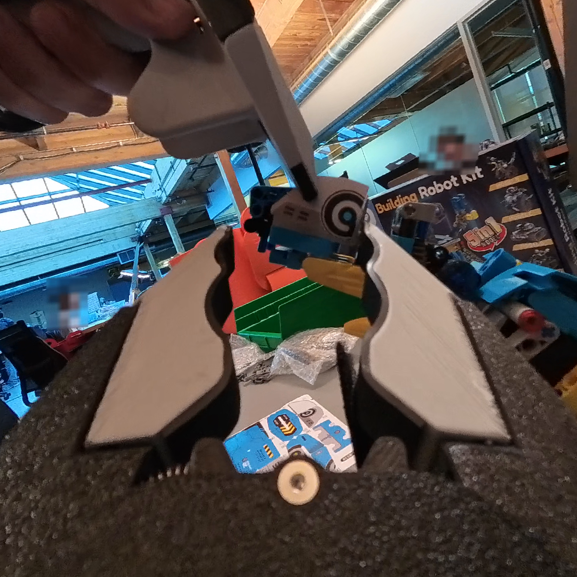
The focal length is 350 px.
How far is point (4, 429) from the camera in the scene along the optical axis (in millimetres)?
1132

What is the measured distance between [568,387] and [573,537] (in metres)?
0.10

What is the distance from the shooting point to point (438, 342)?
0.08 meters

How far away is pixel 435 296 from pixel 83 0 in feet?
0.55

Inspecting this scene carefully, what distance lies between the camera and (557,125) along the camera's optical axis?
341.3 centimetres

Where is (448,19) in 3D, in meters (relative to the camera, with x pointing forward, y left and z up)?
(3.309, -1.686, 2.825)

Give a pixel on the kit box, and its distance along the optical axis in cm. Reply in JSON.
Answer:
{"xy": [484, 211], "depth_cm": 46.6}

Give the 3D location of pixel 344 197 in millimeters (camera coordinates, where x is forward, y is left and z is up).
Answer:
(144, -24, 40)

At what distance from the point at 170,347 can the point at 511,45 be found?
4.93 meters

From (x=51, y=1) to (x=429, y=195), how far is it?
505 mm

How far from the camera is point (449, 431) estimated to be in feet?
0.21

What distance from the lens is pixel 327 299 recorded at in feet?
2.16

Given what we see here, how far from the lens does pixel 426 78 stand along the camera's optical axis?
4165 millimetres

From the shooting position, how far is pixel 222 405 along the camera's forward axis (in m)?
0.07

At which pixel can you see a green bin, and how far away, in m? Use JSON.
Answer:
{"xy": [283, 313], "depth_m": 0.607}

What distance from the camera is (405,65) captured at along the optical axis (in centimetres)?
392.9

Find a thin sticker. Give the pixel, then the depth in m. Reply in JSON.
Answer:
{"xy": [329, 213], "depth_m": 0.145}
